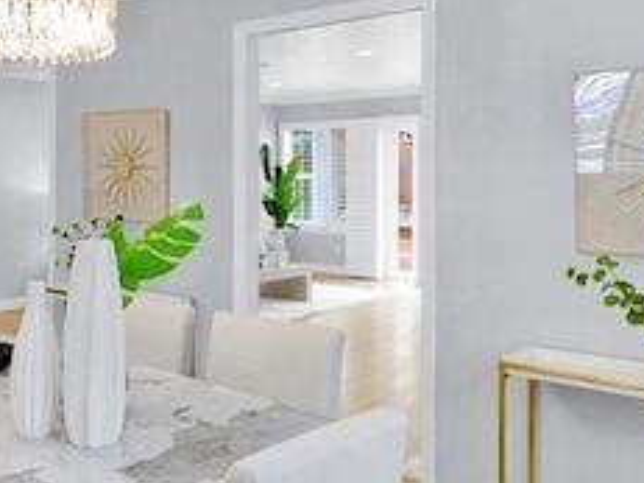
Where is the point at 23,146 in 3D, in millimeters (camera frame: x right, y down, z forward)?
(-2839, -902, 7076)

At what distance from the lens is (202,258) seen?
386 centimetres

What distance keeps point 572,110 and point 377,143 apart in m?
7.35

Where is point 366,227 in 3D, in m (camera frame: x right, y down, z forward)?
(0.47, -0.20, 10.36)

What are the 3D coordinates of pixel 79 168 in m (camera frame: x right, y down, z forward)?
(-1.37, -0.41, 4.26)

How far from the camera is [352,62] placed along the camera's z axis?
748 centimetres

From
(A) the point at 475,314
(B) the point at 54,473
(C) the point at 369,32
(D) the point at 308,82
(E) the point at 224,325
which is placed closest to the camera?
(B) the point at 54,473

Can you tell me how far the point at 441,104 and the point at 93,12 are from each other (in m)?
1.44

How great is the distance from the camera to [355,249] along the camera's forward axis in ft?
34.3

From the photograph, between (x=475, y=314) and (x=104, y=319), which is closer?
(x=104, y=319)

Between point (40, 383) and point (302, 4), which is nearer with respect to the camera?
point (40, 383)

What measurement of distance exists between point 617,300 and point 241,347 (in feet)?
3.76

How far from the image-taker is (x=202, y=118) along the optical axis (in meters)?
3.79

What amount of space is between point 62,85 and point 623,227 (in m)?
2.96

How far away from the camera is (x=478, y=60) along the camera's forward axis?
304cm

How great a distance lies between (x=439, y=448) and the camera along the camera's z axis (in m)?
3.24

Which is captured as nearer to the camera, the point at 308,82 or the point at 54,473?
the point at 54,473

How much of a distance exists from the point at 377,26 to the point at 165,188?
2.67 metres

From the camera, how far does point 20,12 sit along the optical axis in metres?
2.01

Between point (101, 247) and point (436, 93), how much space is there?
5.73 ft

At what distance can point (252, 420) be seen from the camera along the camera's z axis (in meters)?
2.05

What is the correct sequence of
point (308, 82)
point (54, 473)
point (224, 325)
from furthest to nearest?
point (308, 82), point (224, 325), point (54, 473)

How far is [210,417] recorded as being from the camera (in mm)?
2043
